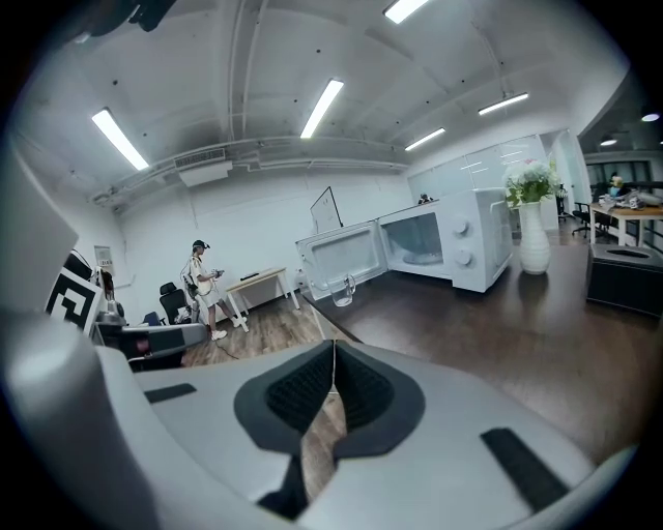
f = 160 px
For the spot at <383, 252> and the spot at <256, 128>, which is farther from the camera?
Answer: The spot at <256, 128>.
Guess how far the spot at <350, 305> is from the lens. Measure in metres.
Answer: 0.50 m.
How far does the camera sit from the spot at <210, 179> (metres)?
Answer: 2.44 m.
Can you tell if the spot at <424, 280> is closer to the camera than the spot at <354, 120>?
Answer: Yes.
